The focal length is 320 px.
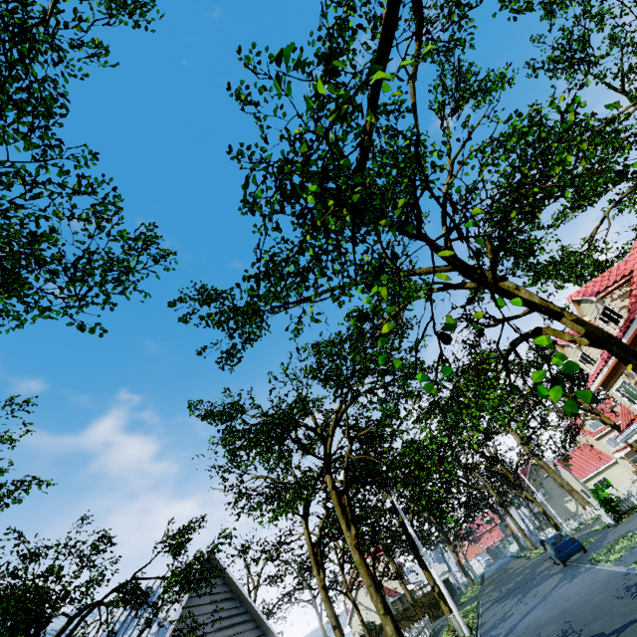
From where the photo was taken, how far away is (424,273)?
12.4 m

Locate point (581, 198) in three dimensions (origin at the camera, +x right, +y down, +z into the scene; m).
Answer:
(7.48, -3.41, 9.05)

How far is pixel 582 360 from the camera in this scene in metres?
20.5

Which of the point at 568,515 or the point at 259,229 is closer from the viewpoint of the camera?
the point at 259,229

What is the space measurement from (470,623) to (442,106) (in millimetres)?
29727

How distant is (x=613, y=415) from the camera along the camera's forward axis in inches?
1766

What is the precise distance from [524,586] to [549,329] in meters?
22.4

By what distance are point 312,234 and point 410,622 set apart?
48087mm

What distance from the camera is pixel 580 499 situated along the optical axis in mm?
39375

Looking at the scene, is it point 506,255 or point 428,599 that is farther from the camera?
point 428,599

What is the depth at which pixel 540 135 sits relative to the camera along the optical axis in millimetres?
5281

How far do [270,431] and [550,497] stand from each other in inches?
2574

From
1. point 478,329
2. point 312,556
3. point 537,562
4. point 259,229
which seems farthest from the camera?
point 537,562

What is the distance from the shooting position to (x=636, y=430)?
1661 centimetres

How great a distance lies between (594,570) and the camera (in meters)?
14.9

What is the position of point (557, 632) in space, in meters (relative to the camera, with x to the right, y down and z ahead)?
(7.68, 10.08, 10.22)

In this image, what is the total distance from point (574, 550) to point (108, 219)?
29106 mm

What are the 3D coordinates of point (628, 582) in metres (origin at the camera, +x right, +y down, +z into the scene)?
(10.43, 8.89, 10.72)

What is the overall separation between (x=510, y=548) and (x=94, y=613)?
8594 cm

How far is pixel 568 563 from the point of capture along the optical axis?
20.3 metres

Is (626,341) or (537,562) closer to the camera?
(626,341)

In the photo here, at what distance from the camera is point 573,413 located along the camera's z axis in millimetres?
2051

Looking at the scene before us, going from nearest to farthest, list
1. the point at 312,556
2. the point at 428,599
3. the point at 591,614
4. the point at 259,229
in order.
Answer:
1. the point at 259,229
2. the point at 591,614
3. the point at 312,556
4. the point at 428,599
